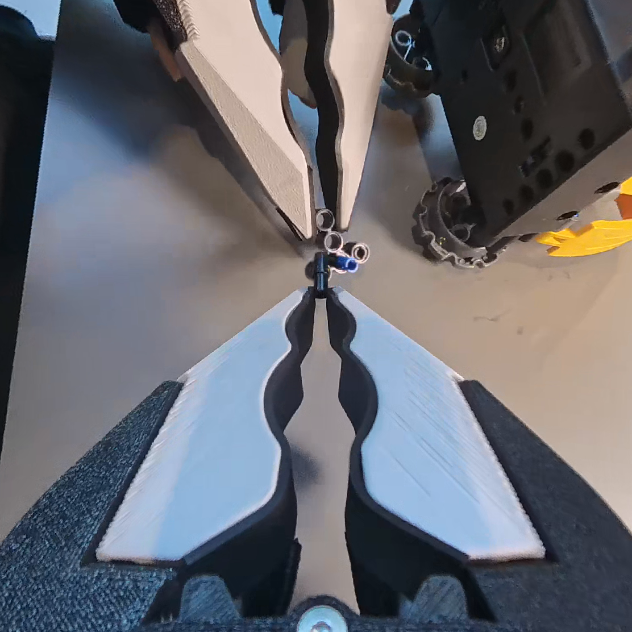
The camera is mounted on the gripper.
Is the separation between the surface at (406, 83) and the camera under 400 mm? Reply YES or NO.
YES.

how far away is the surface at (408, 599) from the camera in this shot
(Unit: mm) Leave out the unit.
73

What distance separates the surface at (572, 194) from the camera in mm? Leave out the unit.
128

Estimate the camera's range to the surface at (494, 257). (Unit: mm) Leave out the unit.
182

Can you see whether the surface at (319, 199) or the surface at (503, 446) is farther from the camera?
surface at (319, 199)

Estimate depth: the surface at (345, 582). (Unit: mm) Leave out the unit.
144

